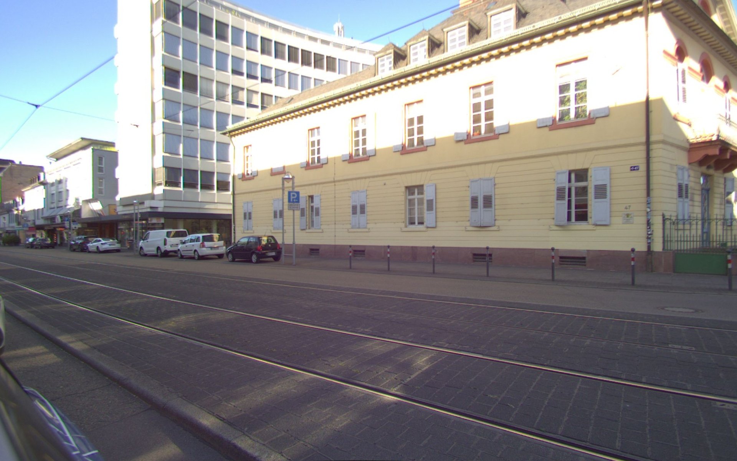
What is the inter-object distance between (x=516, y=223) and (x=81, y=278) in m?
16.4

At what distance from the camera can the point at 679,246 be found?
13.1m

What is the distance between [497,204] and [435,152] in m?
3.87

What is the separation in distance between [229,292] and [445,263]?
1064cm

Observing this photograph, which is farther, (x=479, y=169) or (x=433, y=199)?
(x=433, y=199)

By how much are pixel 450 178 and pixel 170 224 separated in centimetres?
3757

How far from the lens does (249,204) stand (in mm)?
27536

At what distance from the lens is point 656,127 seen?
12.7m

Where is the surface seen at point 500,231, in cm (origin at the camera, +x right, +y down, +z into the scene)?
(576, 10, 1603)

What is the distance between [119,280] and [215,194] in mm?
30129

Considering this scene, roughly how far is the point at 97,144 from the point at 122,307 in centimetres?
5851

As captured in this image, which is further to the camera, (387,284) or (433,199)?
(433,199)

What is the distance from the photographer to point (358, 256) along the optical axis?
21.2 metres

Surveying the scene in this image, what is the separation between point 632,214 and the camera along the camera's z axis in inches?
519

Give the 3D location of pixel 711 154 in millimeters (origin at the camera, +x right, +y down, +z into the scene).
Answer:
(13064, -2738, 14365)

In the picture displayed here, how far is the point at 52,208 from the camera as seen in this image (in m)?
63.8

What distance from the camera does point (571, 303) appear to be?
792 cm

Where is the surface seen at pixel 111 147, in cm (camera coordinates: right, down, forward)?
(-3676, -1159, 5595)

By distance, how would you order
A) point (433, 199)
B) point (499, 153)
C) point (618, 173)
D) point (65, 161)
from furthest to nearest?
point (65, 161), point (433, 199), point (499, 153), point (618, 173)

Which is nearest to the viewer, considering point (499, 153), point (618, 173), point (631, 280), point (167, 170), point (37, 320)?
point (37, 320)

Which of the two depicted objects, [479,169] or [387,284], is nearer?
[387,284]

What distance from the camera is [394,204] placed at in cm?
1948

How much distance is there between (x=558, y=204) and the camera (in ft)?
47.8
